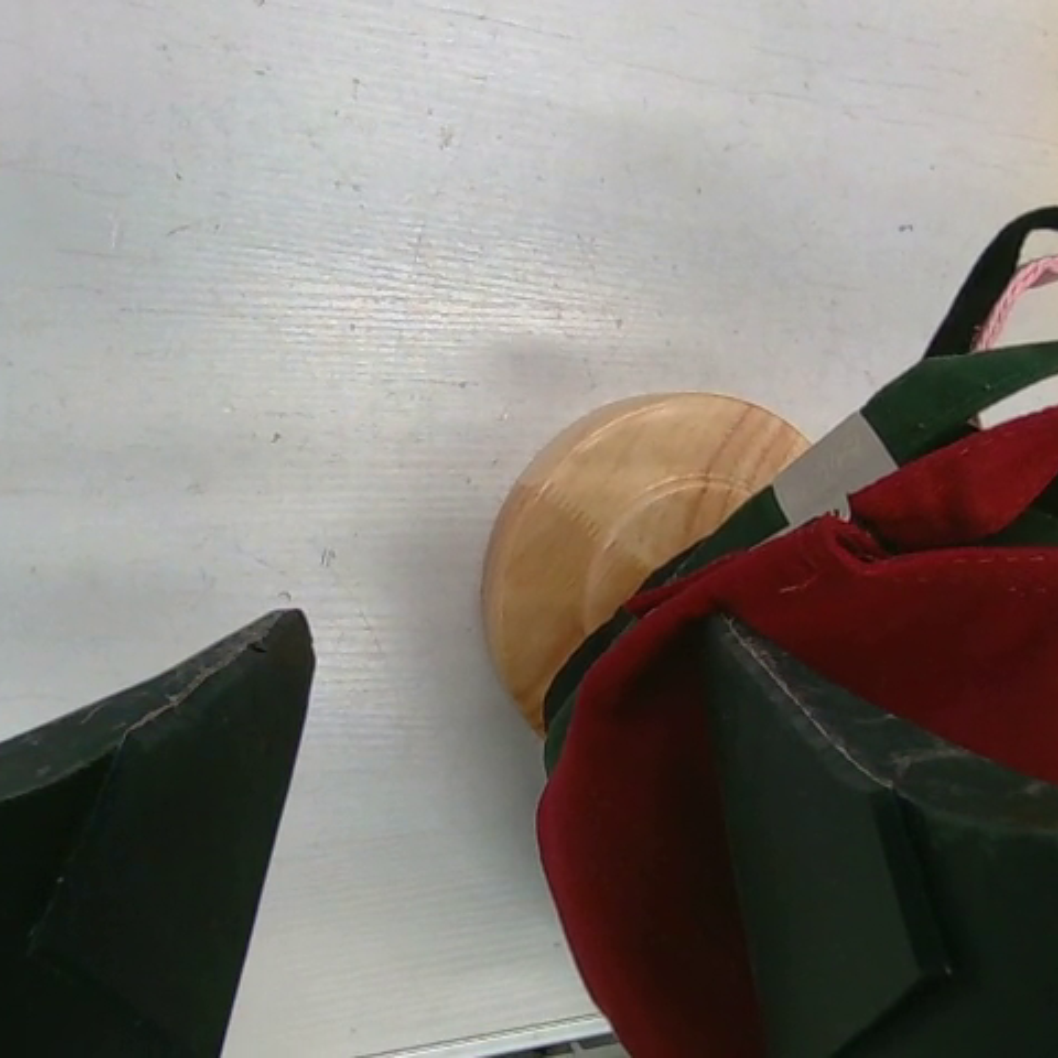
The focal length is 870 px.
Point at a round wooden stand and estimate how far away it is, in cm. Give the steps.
Pixel: (644, 474)
Edge pixels: (489, 647), (722, 397)
Size in pixels = sqrt((722 - 489)^2 + (647 - 397)^2) = 342 px
True size ≈ 12.7 cm
Depth = focal length * true size / size in pixels = 870 * 12.7 / 342 = 32.3 cm
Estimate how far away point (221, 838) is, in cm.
11.0
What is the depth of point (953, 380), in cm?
14.7
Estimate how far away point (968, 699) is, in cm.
13.8
